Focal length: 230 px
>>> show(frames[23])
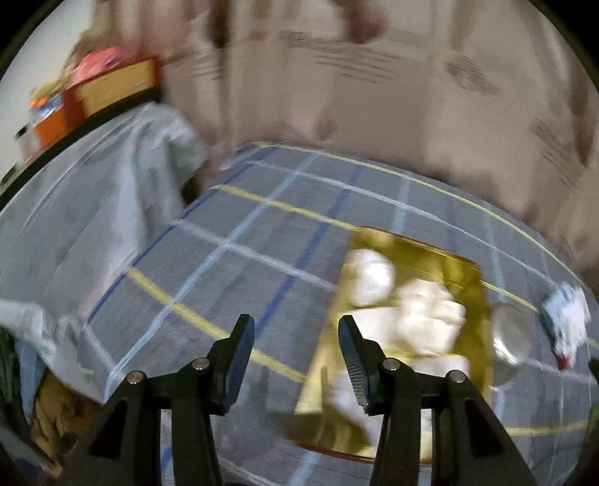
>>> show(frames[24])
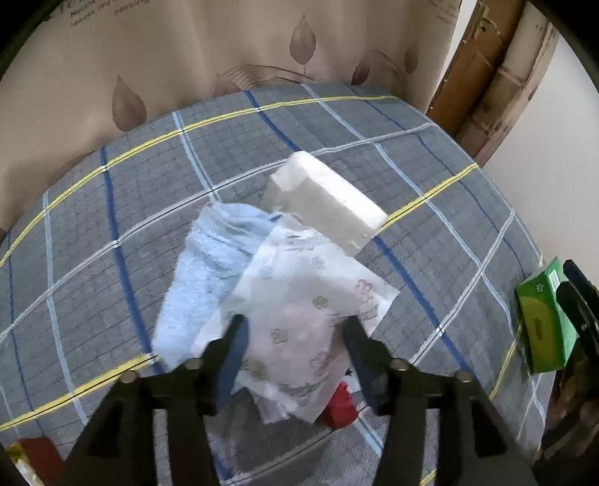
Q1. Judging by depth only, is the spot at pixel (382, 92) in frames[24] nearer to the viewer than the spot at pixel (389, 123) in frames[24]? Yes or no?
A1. No.

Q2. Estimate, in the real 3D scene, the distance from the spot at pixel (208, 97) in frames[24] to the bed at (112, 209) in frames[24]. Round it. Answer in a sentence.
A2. It comes to 19 centimeters.

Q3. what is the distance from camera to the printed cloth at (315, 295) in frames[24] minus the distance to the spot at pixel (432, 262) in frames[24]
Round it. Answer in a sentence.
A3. That's about -8 centimeters.

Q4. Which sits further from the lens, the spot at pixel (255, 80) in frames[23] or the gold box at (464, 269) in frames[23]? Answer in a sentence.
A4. The spot at pixel (255, 80) in frames[23] sits farther back.

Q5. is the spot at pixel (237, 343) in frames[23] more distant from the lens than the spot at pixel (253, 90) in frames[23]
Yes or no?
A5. No.

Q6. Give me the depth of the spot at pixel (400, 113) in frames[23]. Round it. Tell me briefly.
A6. 36 centimeters or so.

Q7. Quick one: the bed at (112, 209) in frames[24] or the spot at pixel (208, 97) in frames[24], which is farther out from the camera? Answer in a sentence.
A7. The spot at pixel (208, 97) in frames[24] is further away.

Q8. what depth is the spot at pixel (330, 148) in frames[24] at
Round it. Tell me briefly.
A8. About 24 centimeters from the camera.

